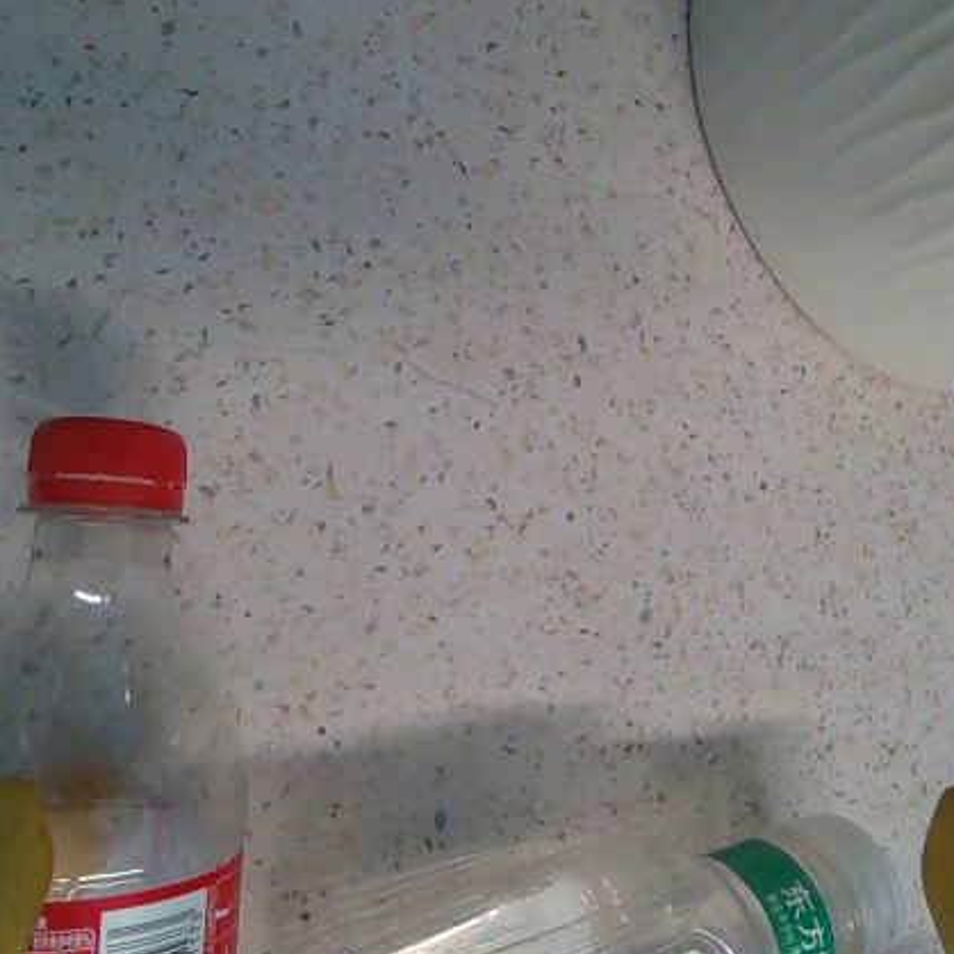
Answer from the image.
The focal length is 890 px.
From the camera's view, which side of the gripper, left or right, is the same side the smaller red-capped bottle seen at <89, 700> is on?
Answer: Left
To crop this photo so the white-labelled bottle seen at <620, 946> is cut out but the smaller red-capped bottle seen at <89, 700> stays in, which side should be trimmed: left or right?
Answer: Right
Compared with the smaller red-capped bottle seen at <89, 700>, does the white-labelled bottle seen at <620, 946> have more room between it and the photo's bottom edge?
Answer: No
